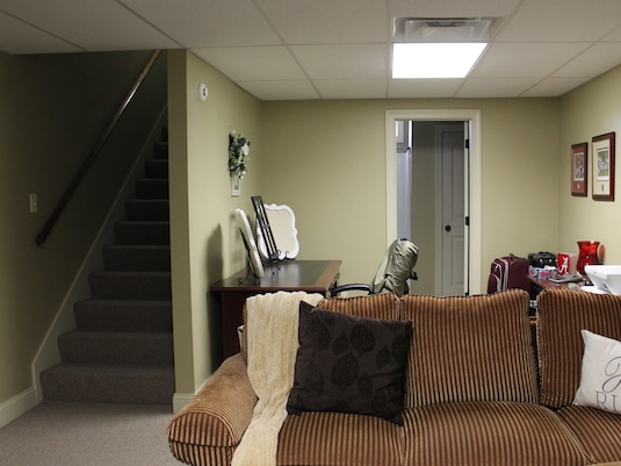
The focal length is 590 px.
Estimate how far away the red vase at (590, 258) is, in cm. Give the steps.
Endpoints: (583, 240), (583, 275)
Physical size ~ 27.0 cm
Apparent size = 275 - 240 = 35 px
Depth = focal length * physical size / apparent size = 590 * 27.0 / 35 = 455.1 cm
